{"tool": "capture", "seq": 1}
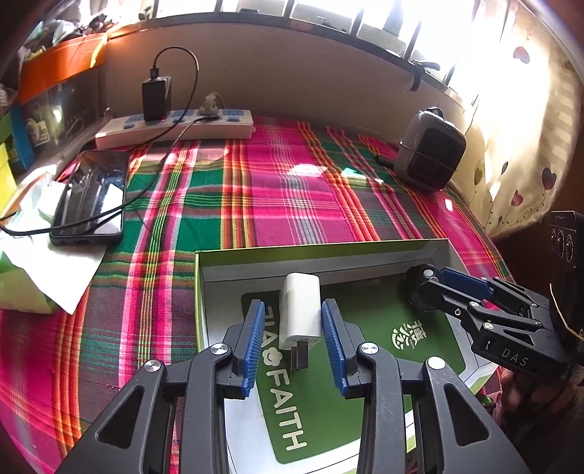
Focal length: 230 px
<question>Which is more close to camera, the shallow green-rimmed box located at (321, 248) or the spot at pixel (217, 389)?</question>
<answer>The spot at pixel (217, 389)</answer>
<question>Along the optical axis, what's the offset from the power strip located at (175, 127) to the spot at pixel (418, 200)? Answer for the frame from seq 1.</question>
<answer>2.2 inches</answer>
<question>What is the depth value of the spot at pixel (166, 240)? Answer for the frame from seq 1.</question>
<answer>6.4 inches</answer>
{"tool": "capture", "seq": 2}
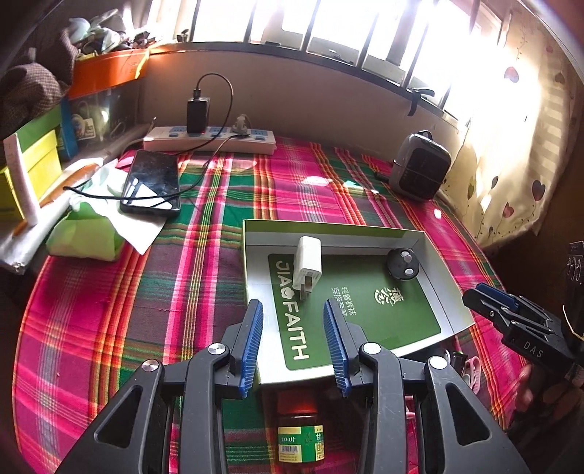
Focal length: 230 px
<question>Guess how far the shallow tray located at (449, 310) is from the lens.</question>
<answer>8.7 inches</answer>
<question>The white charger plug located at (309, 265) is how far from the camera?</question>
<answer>7.4 inches</answer>
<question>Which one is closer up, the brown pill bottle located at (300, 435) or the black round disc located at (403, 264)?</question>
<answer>The brown pill bottle</answer>
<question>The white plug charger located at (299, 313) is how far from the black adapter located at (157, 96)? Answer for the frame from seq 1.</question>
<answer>13.3 inches</answer>
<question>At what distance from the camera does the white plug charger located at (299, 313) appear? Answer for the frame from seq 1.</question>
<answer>4.6 inches</answer>
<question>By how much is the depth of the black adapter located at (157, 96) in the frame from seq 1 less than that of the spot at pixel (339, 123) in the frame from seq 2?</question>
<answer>10.7 inches</answer>
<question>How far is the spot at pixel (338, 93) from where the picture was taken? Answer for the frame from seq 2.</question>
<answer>17.5 inches</answer>
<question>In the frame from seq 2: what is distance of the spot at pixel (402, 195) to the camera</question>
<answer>16.5 inches</answer>
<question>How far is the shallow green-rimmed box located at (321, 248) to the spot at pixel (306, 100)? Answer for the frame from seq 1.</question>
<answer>15.4 inches</answer>
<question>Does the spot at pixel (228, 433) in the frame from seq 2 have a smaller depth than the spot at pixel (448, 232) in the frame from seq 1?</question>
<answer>Yes</answer>
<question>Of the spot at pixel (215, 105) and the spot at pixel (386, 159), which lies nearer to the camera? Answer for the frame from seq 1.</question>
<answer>The spot at pixel (215, 105)</answer>
